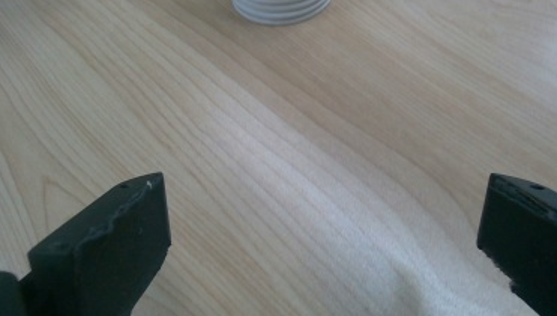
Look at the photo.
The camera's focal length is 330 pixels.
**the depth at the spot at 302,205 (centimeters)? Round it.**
15cm.

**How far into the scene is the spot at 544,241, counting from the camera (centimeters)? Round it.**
7cm.

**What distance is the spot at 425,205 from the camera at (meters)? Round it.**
0.14m.

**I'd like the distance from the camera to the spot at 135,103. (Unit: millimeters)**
194mm.

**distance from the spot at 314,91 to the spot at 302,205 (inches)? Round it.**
3in.

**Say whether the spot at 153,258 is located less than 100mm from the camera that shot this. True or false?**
True.

